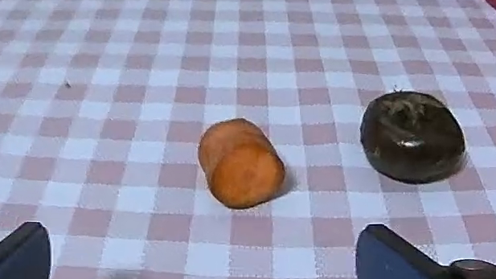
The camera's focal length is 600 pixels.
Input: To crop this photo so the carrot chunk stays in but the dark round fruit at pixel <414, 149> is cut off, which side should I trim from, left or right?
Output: right
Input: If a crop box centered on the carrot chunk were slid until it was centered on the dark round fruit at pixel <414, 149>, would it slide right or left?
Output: right
